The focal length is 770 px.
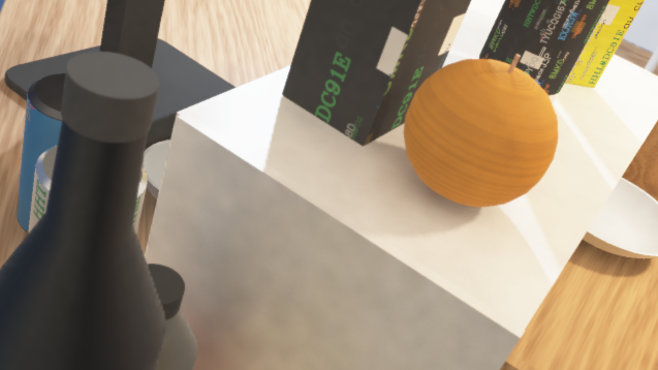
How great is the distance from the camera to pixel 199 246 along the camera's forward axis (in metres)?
0.448

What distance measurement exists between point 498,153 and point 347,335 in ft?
0.410

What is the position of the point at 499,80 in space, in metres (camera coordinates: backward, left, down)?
(-0.401, -0.088, -0.054)

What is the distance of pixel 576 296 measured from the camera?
0.577 m

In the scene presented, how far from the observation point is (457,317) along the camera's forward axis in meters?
0.372

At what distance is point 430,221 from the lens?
415mm

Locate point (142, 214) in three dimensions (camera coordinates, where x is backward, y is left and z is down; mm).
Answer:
(-672, 164, 26)

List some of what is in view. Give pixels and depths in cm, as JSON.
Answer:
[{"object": "bottle", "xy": [74, 294], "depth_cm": 27.8}]

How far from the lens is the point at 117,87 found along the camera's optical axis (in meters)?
0.248

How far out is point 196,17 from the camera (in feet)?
3.387

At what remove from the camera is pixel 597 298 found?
583 millimetres

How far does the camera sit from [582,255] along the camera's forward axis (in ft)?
2.054
